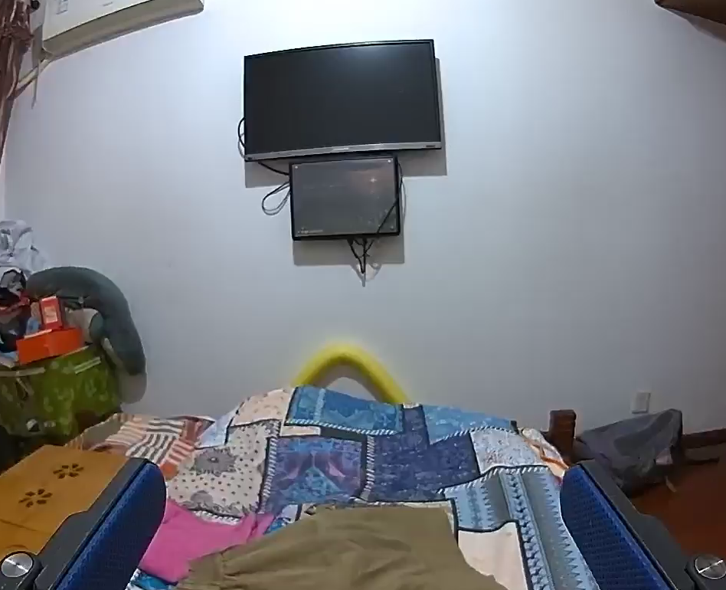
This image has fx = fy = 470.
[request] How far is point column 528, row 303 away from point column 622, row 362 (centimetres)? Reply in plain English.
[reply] A string stretched from point column 528, row 303 to point column 622, row 362 would measure 51.2 centimetres.
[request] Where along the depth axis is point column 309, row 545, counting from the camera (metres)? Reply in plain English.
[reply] From the lens, point column 309, row 545 is about 0.502 metres away.
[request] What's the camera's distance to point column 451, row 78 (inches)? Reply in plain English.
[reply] Along the camera's viewing axis, point column 451, row 78 is 66.4 inches out.
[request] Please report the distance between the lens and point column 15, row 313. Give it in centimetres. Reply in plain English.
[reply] The camera sees point column 15, row 313 at a depth of 160.7 centimetres.
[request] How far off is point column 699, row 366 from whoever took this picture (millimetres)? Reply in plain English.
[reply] The depth of point column 699, row 366 is 1736 millimetres.
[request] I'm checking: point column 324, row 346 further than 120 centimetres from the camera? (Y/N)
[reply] Y.
